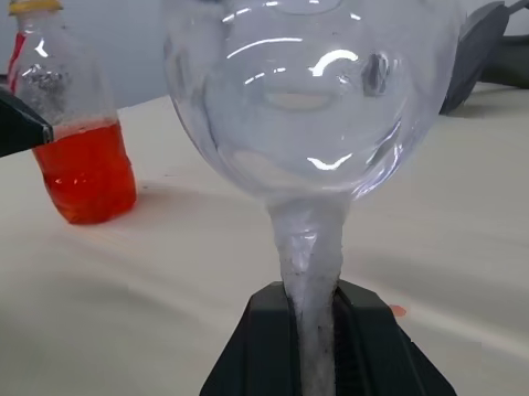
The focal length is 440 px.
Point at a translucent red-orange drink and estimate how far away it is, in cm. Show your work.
Pixel: (86, 168)
Opposite edges: (74, 130), (104, 220)
Size in pixels = √((104 - 74)² + (220 - 130)²) = 95 px
Actual size ≈ 6.9 cm
Distance = focal length · actual size / size in pixels = 440 · 6.9 / 95 = 32.0 cm
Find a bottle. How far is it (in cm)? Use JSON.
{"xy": [54, 76], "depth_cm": 29.1}
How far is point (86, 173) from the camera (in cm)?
31.5
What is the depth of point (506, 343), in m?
0.181
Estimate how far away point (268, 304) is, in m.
0.080
